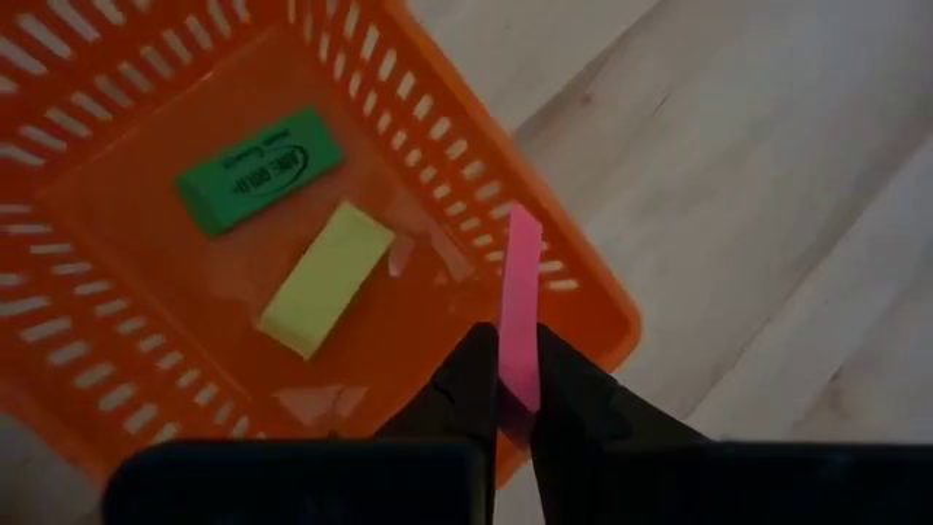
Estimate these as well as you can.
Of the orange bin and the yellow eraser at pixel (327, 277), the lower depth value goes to the orange bin.
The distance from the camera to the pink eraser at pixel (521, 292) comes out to 95 millimeters.
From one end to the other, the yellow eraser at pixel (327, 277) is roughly 48 millimeters.
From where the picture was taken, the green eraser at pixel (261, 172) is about 145 millimeters away.
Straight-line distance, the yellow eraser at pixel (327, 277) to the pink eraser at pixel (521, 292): 79 millimeters.
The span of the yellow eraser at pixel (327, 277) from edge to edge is 20 millimeters.
